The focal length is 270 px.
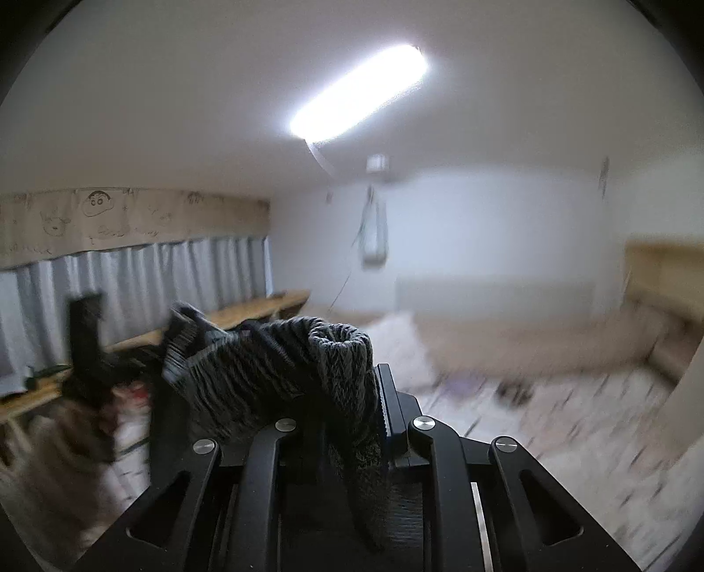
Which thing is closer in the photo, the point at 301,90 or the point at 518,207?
the point at 301,90

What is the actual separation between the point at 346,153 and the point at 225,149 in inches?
19.78

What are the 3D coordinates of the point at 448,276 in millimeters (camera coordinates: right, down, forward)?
(500, -137, 1372)

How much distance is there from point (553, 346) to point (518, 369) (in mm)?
221

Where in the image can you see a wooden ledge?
(247, 312)

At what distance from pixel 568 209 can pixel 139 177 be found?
206.0 cm

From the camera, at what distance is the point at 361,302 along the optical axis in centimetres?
158.4

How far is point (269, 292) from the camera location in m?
1.819

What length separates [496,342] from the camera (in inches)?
43.75

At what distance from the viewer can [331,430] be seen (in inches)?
3.67

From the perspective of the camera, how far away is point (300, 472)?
0.070 m

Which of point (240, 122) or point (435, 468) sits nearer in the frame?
point (435, 468)

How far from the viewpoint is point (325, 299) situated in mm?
1674

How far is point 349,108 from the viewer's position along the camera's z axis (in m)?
0.643

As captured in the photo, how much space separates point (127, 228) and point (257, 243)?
35.64 inches

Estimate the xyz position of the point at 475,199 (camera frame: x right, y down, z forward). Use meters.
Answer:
(0.636, -0.538, 1.245)

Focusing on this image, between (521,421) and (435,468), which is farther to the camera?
(521,421)

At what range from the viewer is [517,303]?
1.247 metres
